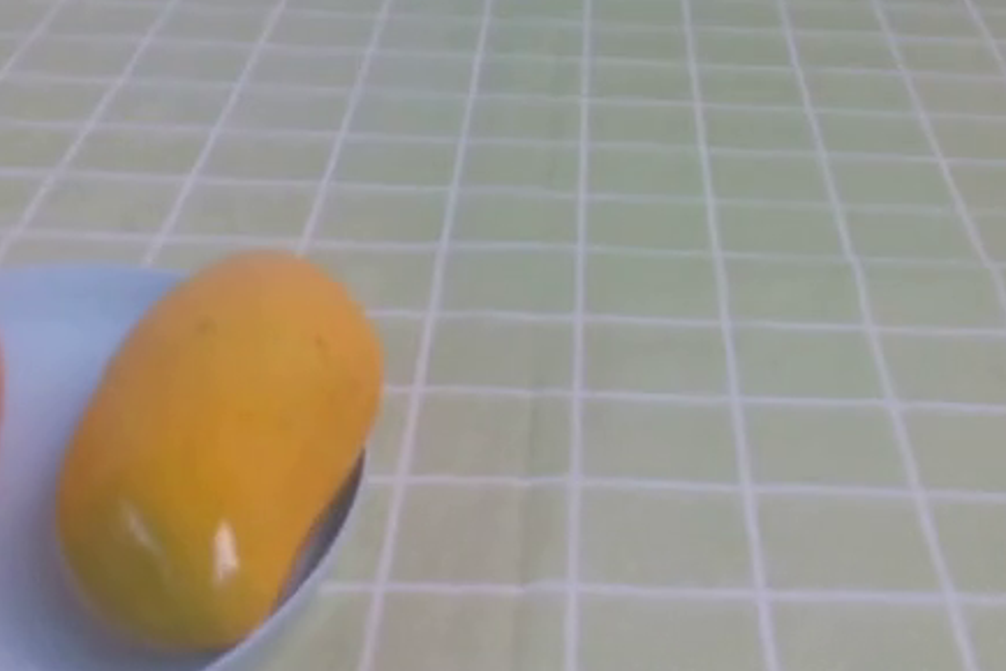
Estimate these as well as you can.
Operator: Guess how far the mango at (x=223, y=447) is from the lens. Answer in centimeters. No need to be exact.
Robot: The distance from the camera to the mango at (x=223, y=447) is 33cm.
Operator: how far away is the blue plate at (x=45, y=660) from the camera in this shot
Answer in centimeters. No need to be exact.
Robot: The blue plate at (x=45, y=660) has a depth from the camera of 33cm.
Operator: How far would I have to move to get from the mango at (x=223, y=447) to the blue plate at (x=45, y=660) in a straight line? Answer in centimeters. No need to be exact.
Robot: Between the mango at (x=223, y=447) and the blue plate at (x=45, y=660), the distance is 7cm.
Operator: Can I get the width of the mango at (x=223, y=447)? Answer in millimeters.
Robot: Edge to edge, the mango at (x=223, y=447) spans 65mm.
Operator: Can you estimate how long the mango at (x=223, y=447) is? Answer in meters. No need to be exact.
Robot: The longest visible dimension of the mango at (x=223, y=447) is 0.10m.
